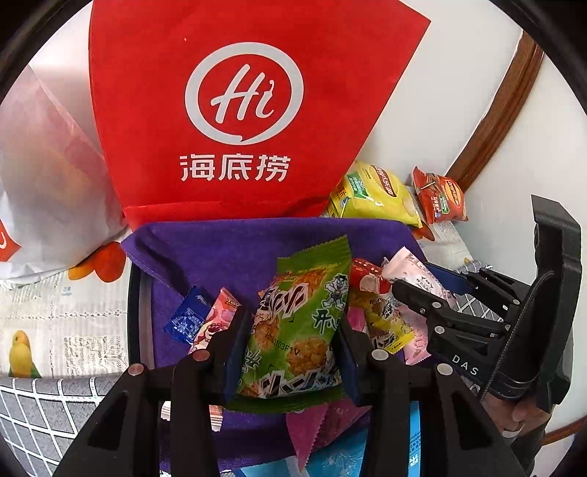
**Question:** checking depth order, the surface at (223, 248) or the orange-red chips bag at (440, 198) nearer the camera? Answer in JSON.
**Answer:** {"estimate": "surface at (223, 248)"}

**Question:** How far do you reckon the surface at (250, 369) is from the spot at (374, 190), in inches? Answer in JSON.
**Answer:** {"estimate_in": 11.4}

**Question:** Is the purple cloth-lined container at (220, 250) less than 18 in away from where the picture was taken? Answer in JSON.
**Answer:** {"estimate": true}

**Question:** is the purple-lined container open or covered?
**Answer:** open at the top

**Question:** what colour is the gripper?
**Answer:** the gripper is black.

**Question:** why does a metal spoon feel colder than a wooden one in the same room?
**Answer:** metal conducts heat away from your hand faster than wood does.

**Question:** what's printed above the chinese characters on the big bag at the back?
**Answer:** a white circle with "hi" inside

